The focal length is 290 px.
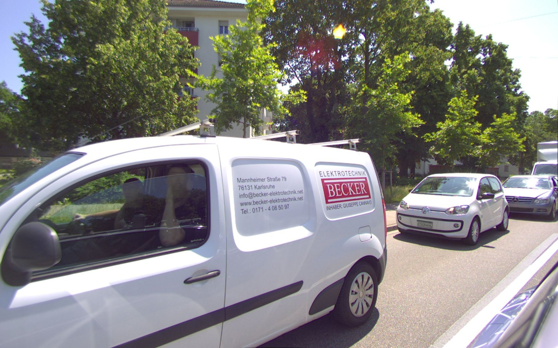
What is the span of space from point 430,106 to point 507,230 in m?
18.7

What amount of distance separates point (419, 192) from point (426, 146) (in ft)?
64.1

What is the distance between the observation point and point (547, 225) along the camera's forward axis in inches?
323

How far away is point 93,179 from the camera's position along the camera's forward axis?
1502 mm

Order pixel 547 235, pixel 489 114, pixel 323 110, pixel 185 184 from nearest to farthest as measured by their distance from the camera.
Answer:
1. pixel 185 184
2. pixel 547 235
3. pixel 323 110
4. pixel 489 114

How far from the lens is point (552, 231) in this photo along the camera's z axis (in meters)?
7.28

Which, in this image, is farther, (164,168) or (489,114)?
(489,114)

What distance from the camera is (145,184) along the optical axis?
5.36ft

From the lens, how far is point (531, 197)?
31.1ft

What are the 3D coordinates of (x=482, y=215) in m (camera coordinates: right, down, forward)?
(4.34, 0.89, 6.04)

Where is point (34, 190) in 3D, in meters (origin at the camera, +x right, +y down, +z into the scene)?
(-1.14, 0.09, 1.36)

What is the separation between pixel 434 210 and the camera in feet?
20.3

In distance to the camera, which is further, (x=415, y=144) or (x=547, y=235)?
(x=415, y=144)

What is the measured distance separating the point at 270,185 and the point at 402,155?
25.3m

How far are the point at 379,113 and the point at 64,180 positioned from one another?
13451mm

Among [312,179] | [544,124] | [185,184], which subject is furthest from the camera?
[544,124]

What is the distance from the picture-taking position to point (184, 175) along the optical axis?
209cm

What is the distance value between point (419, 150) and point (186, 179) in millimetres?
26943

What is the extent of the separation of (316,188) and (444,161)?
4450 cm

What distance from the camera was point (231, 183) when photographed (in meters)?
1.97

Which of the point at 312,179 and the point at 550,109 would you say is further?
the point at 550,109

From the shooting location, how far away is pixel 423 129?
25.4 metres

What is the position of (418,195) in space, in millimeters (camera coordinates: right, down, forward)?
(3399, 556, 6860)
